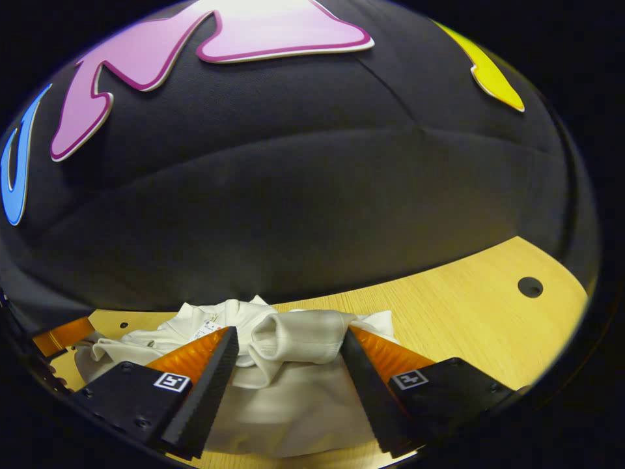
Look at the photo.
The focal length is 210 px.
<question>Which is nearer to us in this shot, the point at (454, 203) or the point at (244, 146)?</question>
<answer>the point at (244, 146)</answer>
<question>The point at (424, 316) further away than the point at (122, 219)?</question>
<answer>yes</answer>
<question>Work out how far the point at (219, 228) is from the camera's viewpoint.</question>
<answer>20.1 cm</answer>
<question>What is the distance between the camera and the point at (431, 129)?</question>
<answer>16.0 cm</answer>
<question>Tell me how far into the scene the point at (144, 248) sits, measured from the camera.</question>
<answer>19.9 cm</answer>
